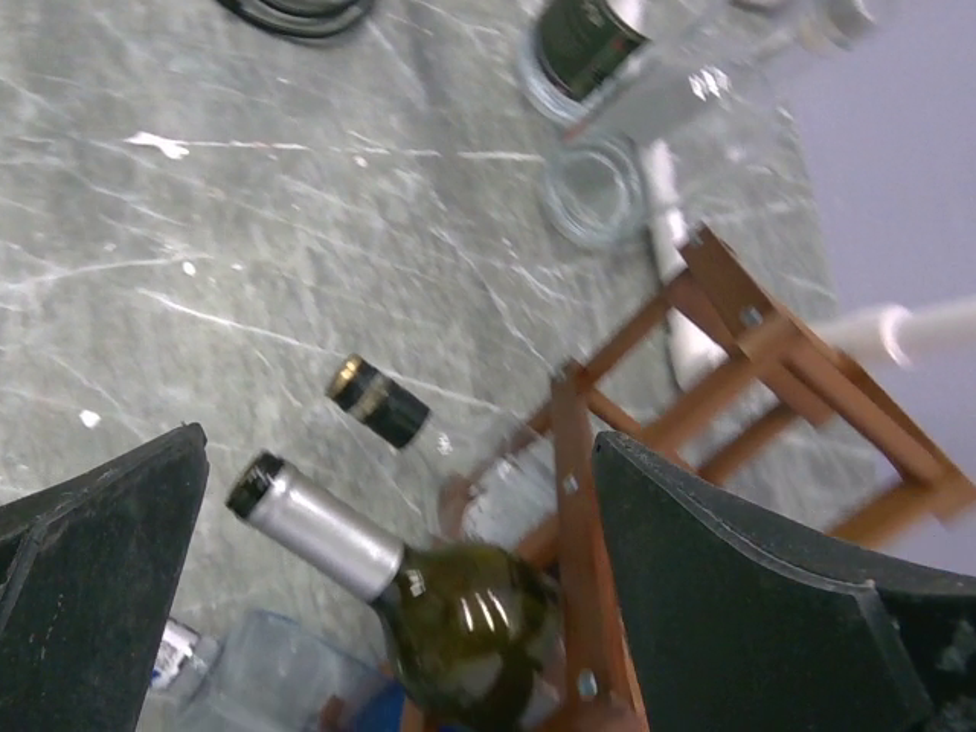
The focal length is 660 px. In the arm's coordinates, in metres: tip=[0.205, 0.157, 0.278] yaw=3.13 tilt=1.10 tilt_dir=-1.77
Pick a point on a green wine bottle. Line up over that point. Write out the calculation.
Green wine bottle: pixel (441, 597)
Spot straight below the gripper: (301, 467)
Offset right in the image ≈ 0.058 m
Offset up in the image ≈ -0.049 m
Image right, in the arm's axes = (cos(yaw), sin(yaw)) = (cos(3.13), sin(3.13)) = (-1.000, 0.012)
Image up, in the arm's axes = (-sin(yaw), cos(yaw)) = (-0.012, -1.000)
Move = offset right * image right + offset up * image up = 0.058 * (-1.000, 0.012) + (-0.049) * (-0.012, -1.000) = (-0.057, 0.050) m
New position = tip + move = (0.205, 0.157) + (-0.057, 0.050) = (0.148, 0.207) m
Length of the move = sqrt((-0.057)^2 + 0.050^2) = 0.076 m
Lined up already (within 0.02 m)? 0.076 >= 0.02, so no
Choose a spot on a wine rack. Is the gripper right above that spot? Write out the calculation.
Wine rack: pixel (571, 517)
Spot straight below the gripper: (301, 467)
Offset right in the image ≈ 0.116 m
Offset up in the image ≈ -0.019 m
Image right, in the arm's axes = (cos(yaw), sin(yaw)) = (cos(3.13), sin(3.13)) = (-1.000, 0.012)
Image up, in the arm's axes = (-sin(yaw), cos(yaw)) = (-0.012, -1.000)
Move = offset right * image right + offset up * image up = 0.116 * (-1.000, 0.012) + (-0.019) * (-0.012, -1.000) = (-0.116, 0.020) m
New position = tip + move = (0.205, 0.157) + (-0.116, 0.020) = (0.089, 0.177) m
Length of the move = sqrt((-0.116)^2 + 0.020^2) = 0.118 m
Lined up (within 0.02 m)? 0.118 >= 0.02, so no
